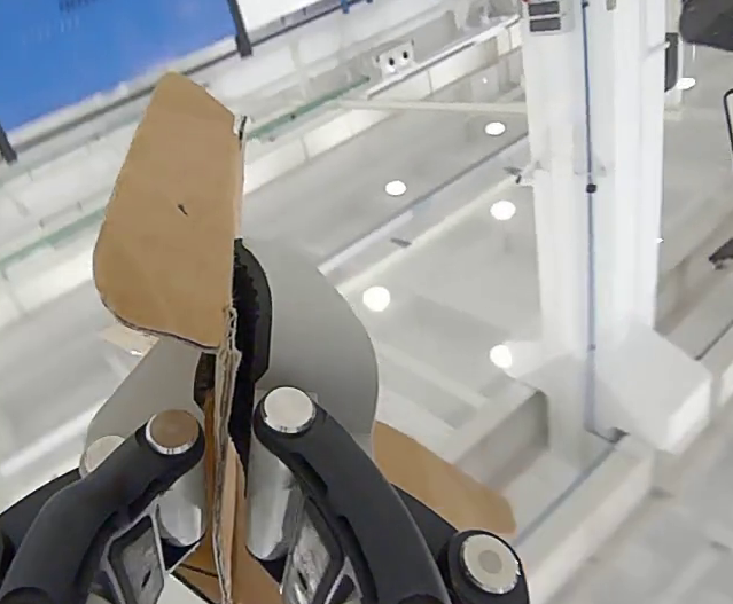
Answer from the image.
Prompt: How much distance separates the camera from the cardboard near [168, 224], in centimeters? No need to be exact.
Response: I'd estimate 9 cm.

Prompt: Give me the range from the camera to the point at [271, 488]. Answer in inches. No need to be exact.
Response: It's roughly 4 in from the lens.

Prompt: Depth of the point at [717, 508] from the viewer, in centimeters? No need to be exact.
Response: Depth: 335 cm.

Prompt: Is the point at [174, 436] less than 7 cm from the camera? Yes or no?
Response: No

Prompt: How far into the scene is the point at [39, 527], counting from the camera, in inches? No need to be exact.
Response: Close to 3 in.

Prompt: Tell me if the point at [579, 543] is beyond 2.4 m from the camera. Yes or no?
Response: Yes

